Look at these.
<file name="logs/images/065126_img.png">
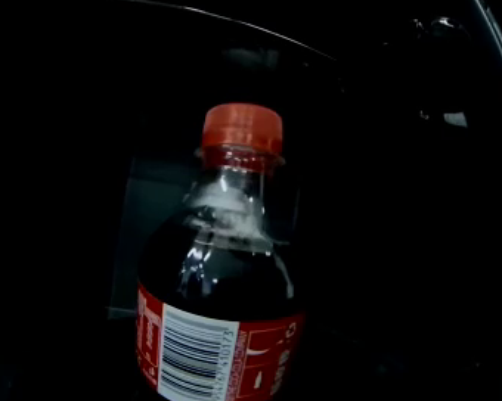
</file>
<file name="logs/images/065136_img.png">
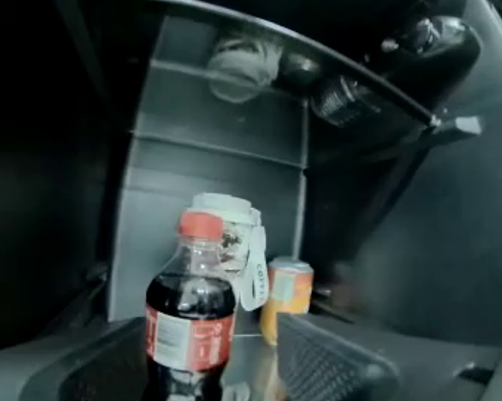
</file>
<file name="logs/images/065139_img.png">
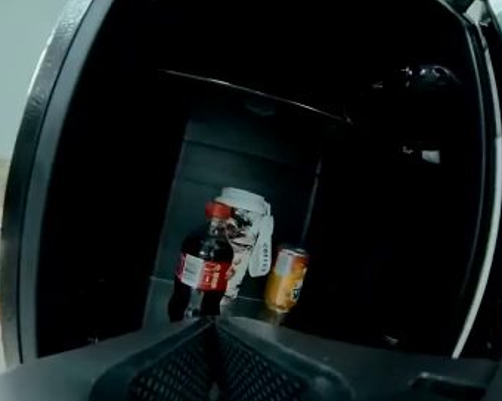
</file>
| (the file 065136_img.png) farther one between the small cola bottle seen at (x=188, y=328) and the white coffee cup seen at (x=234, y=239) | The white coffee cup |
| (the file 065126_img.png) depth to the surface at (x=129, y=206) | 28.4 centimeters |
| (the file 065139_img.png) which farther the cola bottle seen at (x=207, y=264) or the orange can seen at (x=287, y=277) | The orange can |
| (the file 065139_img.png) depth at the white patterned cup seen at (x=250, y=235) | 35.2 centimeters |
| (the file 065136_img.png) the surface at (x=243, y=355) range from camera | 27.6 centimeters |
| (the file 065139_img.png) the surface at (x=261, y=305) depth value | 39.6 centimeters |
